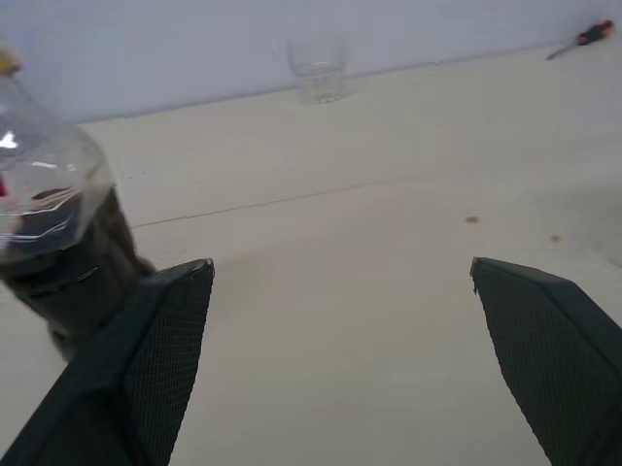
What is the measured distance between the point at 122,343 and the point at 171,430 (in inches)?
1.00

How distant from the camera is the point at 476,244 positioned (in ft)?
0.841

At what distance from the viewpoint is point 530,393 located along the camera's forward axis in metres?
0.077

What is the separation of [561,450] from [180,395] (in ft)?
0.244

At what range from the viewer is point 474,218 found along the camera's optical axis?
0.279 meters

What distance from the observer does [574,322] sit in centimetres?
6.6

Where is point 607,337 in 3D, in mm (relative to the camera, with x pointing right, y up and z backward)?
(49, -17, -63)

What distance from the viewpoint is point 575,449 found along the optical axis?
64 mm

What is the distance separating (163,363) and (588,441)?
0.244ft

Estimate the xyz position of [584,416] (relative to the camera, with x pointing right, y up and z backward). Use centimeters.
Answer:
(4.5, -3.0, -6.2)

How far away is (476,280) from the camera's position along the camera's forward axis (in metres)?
0.107

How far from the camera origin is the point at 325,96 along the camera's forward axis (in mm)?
548

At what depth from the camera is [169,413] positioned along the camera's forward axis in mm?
76

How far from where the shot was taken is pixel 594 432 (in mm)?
61

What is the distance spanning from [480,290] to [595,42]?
27.32 inches

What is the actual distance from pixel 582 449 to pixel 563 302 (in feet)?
0.079

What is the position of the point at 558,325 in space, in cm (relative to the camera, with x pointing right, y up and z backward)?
(4.4, -1.6, -6.9)
